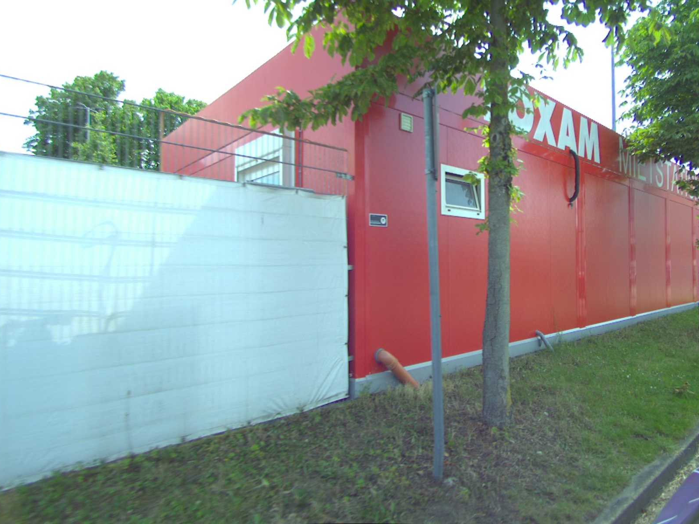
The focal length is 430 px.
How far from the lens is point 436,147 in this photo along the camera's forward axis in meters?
2.83

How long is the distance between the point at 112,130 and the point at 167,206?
0.54 meters

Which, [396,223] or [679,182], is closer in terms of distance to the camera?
[396,223]

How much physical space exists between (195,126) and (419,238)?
2451mm

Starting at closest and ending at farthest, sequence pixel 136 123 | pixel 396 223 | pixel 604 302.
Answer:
pixel 136 123 → pixel 396 223 → pixel 604 302

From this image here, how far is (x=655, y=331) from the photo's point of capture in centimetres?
757

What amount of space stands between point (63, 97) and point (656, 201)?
10.9m

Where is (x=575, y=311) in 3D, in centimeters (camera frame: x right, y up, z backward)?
(361, -75, -683)

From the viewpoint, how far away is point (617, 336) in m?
6.88

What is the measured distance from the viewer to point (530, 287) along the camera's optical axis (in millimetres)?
5963

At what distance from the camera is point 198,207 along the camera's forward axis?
308 cm

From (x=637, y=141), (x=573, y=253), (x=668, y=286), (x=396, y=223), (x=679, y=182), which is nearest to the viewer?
(x=396, y=223)

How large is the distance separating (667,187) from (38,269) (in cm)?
1183

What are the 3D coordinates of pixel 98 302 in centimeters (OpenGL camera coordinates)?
(-150, -24, -264)

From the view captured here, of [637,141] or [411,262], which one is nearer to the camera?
[411,262]

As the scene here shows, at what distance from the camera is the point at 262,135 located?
3.39 metres

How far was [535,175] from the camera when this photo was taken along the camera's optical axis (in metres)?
6.10

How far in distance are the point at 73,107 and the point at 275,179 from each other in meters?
1.36

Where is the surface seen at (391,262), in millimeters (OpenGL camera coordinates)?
(392, -5, -4047)

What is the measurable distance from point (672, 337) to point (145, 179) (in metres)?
8.13

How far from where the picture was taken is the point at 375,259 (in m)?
4.13

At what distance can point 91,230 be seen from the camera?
8.72ft

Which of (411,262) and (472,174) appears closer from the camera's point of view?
(472,174)
